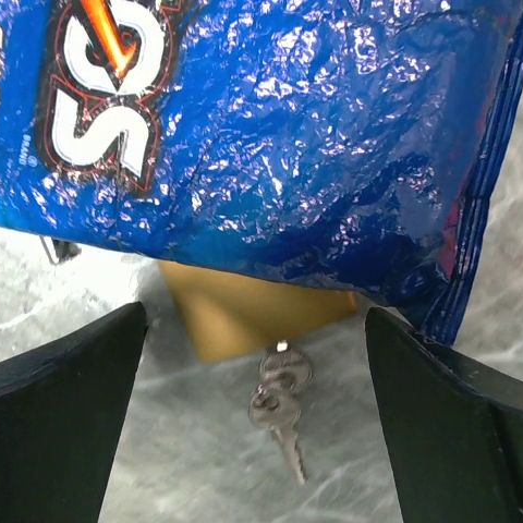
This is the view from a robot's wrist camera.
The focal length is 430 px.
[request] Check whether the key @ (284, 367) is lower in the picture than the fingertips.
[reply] Yes
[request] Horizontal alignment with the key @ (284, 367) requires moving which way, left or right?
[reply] Right
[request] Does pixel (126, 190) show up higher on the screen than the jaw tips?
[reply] Yes
